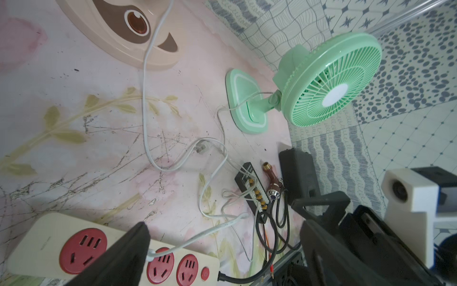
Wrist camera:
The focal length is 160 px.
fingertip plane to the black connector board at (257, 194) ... 10.2 inches.
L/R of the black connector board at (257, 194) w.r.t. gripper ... Right.
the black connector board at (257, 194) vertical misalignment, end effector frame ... Down by 9.0 inches.
